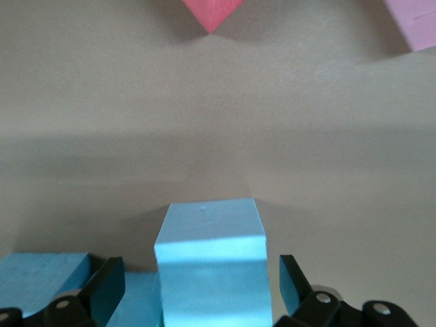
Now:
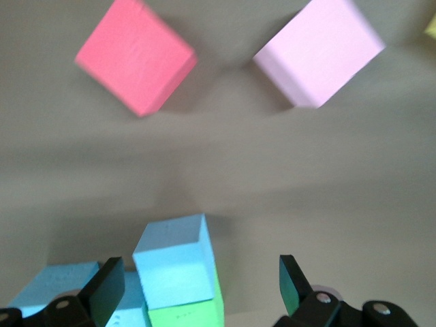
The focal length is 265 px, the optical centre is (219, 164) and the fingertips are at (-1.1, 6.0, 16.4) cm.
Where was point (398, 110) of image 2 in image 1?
out of view
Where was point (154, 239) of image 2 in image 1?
[183, 227]
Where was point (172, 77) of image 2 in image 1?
out of view
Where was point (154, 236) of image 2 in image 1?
[183, 222]
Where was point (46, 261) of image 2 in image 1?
[12, 248]
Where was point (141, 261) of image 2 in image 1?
[164, 254]
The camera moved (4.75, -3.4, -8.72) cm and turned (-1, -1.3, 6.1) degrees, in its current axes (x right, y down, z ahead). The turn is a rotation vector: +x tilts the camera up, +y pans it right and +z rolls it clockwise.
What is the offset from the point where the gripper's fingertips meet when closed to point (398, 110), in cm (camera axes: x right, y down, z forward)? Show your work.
In image 1: out of view, so can't triangulate
Depth by eye ≈ 25.6 cm
Right of the camera ≈ 17.6 cm
Down from the camera ≈ -5.3 cm
Offset = (right, down, depth) - fingertips = (17.6, -5.3, 25.6) - (-1.1, 6.0, 16.4) = (18.7, -11.3, 9.2) cm
Between the fingers? no
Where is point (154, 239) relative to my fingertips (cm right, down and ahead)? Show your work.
In image 1: (183, 227)
Lens distortion: small
Corrected for the turn = (183, 227) rotated by (1, 1.3, -6.1) degrees = (196, 225)
Parallax in x = 196 - 154 = 42 px
Pixels from centre = 196 - 219 = -23 px
Depth = (focal length × move right - pixels from centre × move ahead) / parallax = (265 × 4.75 - (-23) × (-8.72)) / 42 = (1258.75 - 200.56) / 42 = 1058.19 / 42 = 25.2 cm
Right of the camera = (x - centre x) × depth / focal length = (154 - 219) × 25.2 / 265 = -6.2 cm
Down from the camera = (y - centre y) × depth / focal length = (239 - 164) × 25.2 / 265 = 7.1 cm
Offset = (right, down, depth) - fingertips = (-6.2, 7.1, 25.2) - (-1.1, 6.0, 16.4) = (-5.1, 1.1, 8.8) cm
Between the fingers? no
